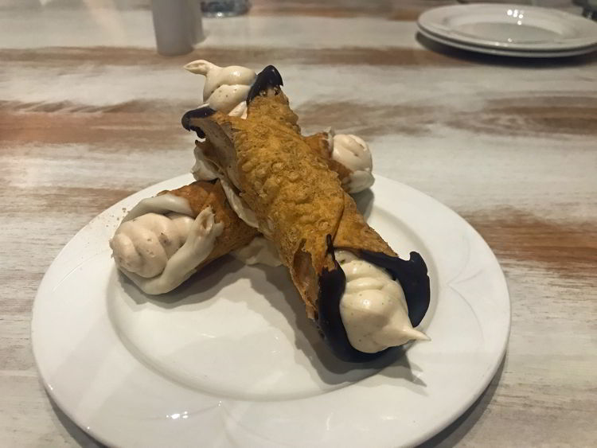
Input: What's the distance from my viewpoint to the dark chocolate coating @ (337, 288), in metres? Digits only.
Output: 0.328
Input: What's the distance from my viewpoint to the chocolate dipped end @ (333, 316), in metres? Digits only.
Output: 0.330
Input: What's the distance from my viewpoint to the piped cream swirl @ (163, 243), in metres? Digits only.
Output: 0.381
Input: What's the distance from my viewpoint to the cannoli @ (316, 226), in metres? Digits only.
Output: 0.354
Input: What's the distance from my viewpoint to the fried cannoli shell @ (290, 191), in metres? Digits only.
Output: 0.364
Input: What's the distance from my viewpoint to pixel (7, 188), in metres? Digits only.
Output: 0.507
